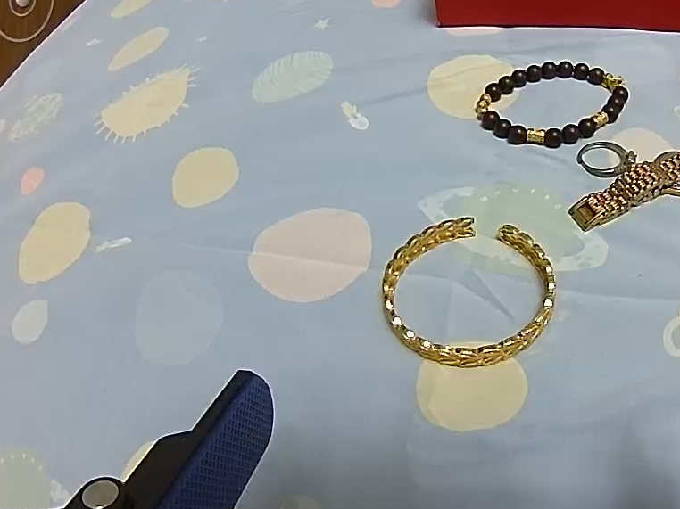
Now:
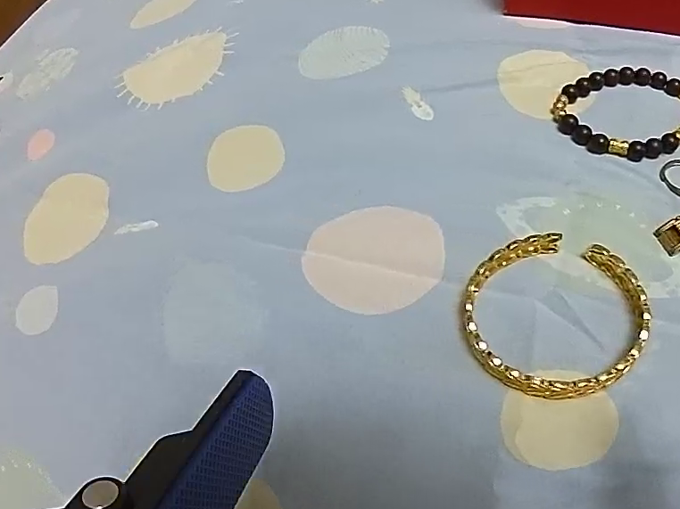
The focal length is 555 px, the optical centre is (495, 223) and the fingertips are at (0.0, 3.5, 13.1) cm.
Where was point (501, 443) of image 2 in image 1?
[416, 409]
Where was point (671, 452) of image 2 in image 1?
[580, 414]
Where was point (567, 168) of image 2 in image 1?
[487, 160]
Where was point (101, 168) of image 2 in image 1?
[84, 197]
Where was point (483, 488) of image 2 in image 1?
[399, 451]
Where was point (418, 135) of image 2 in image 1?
[353, 143]
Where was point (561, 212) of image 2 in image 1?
[479, 200]
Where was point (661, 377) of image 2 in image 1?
[571, 343]
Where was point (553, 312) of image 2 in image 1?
[468, 290]
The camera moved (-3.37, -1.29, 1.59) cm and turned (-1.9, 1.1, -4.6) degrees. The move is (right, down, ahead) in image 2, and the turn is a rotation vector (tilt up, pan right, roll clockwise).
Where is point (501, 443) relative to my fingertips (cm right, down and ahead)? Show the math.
Match in image 1: (416, 409)
Lens distortion: small
Corrected for the turn = (416, 409) rotated by (1.9, -1.1, 4.6) degrees = (392, 382)
Parallax in x = 392 − 501 = -109 px
Pixels from centre = 392 − 495 = -103 px
Depth = (focal length × move right − pixels from centre × move ahead) / parallax = (555 × (-3.37) − (-103) × 1.59) / (-109) = (-1870.35 − (-163.77)) / (-109) = -1706.58 / (-109) = 15.7 cm
Right of the camera ≈ 0.2 cm
Down from the camera ≈ 6.6 cm
From the fingertips = (right, down, depth) − fingertips = (0.2, 6.6, 15.7) − (0.0, 3.5, 13.1) = (0.2, 3.1, 2.6) cm
If I closed now, would that point be between the fingertips? no
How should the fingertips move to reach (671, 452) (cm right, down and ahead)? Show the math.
Match in image 1: (580, 414)
Lens distortion: too large to triangulate
Estimated depth ≈ 14.7 cm
Right of the camera ≈ 5.2 cm
Down from the camera ≈ 6.7 cm
From the fingertips = (right, down, depth) − fingertips = (5.2, 6.7, 14.7) − (0.0, 3.5, 13.1) = (5.2, 3.2, 1.6) cm
If I closed now, would that point be between the fingertips? no
